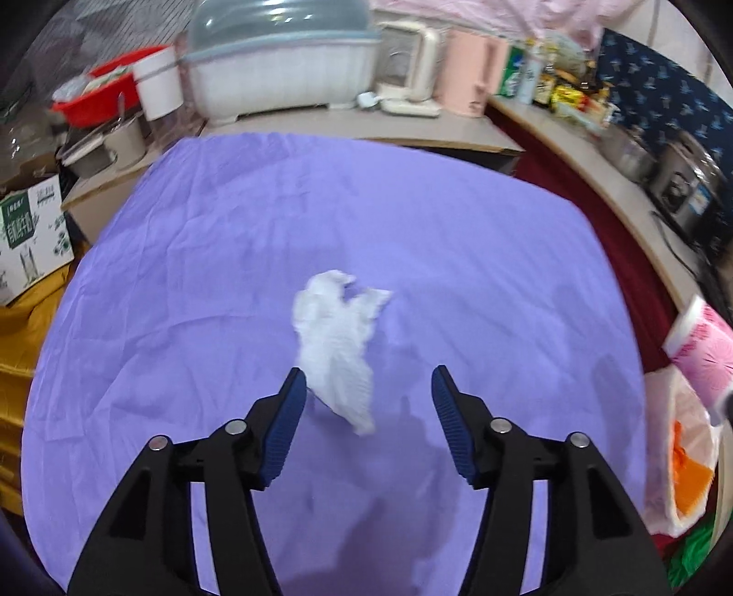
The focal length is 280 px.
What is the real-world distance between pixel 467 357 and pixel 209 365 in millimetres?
188

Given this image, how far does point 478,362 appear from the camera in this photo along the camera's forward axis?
198 millimetres

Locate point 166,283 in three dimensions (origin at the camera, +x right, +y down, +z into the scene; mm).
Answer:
(-175, -13, 200)

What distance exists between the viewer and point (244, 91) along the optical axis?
0.39 m

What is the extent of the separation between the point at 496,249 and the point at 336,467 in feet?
0.81

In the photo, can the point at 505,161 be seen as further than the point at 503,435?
Yes

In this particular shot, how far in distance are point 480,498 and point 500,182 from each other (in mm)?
381

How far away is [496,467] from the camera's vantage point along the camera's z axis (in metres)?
0.06

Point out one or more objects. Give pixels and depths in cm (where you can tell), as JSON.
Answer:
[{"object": "purple tablecloth", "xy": [206, 275], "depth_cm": 21.1}, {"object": "carton", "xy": [32, 239]}, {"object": "red basin", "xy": [101, 96]}, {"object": "crumpled white tissue", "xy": [337, 349], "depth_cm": 16.3}]

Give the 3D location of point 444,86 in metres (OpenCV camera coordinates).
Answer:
(0.191, -0.528, 0.542)

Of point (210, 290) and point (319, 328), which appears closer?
point (319, 328)

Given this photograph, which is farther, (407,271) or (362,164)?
(362,164)

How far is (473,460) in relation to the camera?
65 mm

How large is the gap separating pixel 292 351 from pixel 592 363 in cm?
27.7

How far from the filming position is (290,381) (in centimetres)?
10.1

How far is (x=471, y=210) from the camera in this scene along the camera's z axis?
0.30 meters

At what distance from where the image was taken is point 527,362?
0.20m

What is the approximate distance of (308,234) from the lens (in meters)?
0.25
